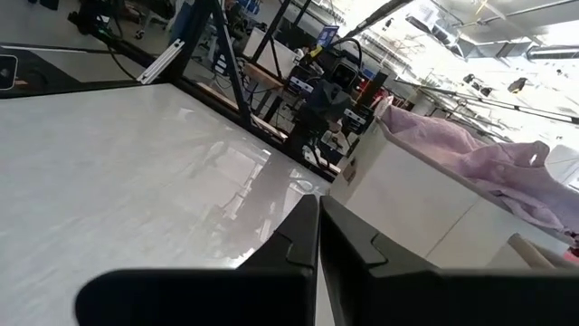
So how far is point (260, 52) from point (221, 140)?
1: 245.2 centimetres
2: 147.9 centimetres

1

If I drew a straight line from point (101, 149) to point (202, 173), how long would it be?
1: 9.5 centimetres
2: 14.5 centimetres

2

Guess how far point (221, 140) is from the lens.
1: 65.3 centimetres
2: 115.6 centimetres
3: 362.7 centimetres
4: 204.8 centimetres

1

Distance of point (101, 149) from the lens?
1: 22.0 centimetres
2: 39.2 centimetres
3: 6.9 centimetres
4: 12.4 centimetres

2

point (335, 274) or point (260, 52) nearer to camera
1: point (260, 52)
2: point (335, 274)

2

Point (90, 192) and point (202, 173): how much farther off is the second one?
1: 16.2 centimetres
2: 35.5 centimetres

1

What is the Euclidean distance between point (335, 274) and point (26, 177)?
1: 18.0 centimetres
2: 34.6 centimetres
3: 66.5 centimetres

2

